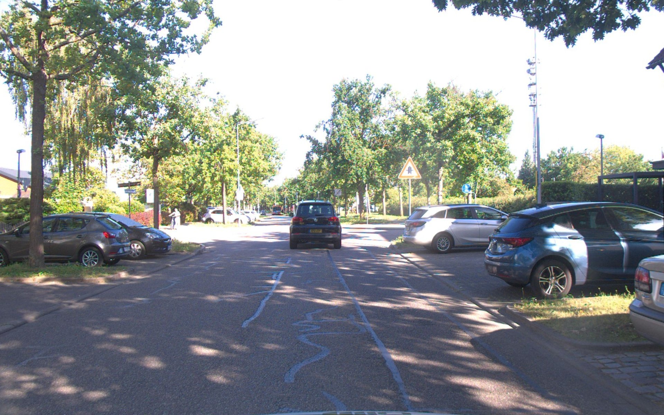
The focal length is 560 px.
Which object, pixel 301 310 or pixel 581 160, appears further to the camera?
pixel 581 160

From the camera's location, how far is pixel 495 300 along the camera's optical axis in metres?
9.08

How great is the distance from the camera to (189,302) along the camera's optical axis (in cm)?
938

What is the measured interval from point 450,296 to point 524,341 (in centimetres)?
317

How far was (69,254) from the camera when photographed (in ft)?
49.0

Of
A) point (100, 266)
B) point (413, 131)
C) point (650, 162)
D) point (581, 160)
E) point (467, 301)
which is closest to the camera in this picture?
point (467, 301)

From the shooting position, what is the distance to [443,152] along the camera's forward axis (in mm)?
21175

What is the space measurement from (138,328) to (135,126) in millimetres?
14620

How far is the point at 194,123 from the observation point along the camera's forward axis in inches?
844

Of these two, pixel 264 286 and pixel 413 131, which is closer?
pixel 264 286

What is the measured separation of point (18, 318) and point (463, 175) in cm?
3520

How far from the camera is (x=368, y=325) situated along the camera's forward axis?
7.18m

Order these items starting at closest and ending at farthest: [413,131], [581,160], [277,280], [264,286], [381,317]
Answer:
[381,317]
[264,286]
[277,280]
[413,131]
[581,160]

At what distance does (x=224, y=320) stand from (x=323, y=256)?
378 inches

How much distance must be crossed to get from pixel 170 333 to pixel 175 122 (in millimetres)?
15440

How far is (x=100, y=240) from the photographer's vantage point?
14961mm

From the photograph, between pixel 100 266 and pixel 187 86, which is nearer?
pixel 100 266

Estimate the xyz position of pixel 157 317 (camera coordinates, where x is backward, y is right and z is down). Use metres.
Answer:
(-8.13, -2.62, 1.58)

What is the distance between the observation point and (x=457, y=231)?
17.6 m

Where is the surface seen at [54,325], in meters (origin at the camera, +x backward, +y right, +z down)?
(-8.01, -4.06, 1.66)

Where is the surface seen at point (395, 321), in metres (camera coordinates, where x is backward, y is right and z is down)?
(-7.50, 0.79, 1.50)

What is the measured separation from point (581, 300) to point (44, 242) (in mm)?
11876

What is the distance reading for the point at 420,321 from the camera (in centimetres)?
752
